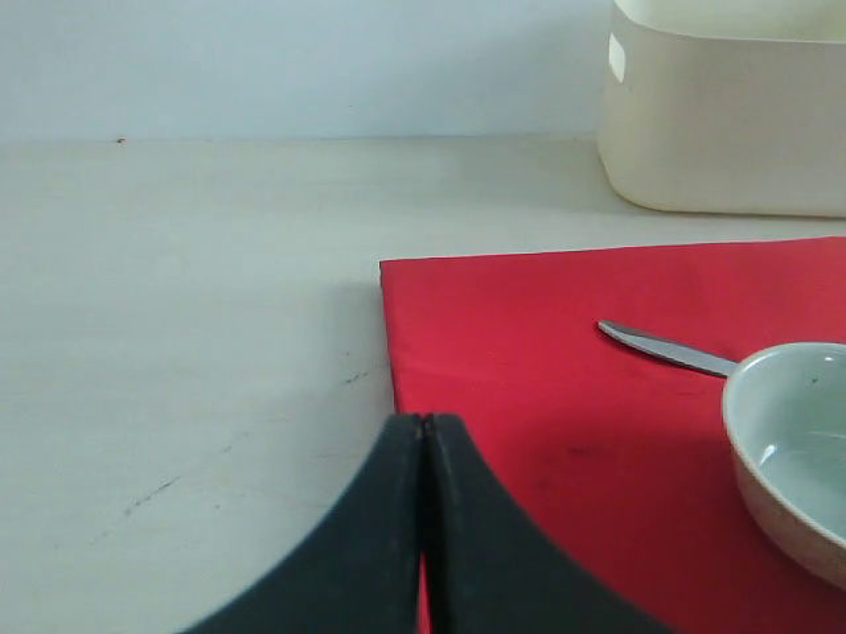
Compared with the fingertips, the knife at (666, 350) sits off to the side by 5in to the right.
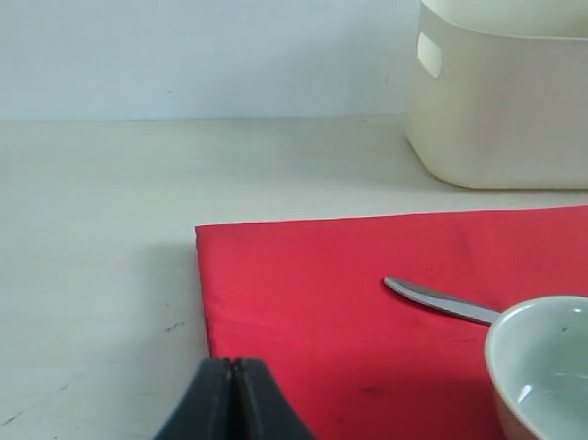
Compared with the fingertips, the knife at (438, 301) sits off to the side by 5in to the right.
